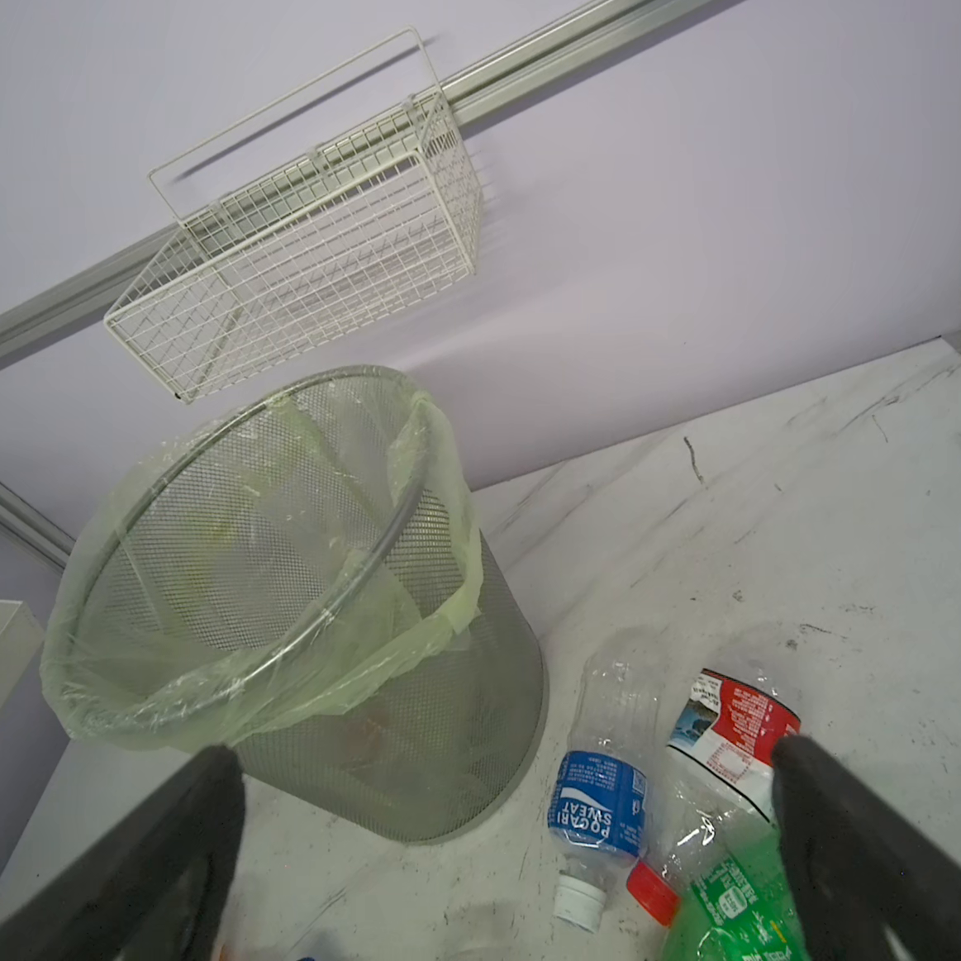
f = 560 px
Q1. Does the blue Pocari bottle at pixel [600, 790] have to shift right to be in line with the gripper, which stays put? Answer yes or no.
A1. No

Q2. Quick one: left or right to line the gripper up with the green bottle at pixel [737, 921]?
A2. Right

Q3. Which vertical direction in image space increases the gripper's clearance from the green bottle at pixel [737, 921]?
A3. Up

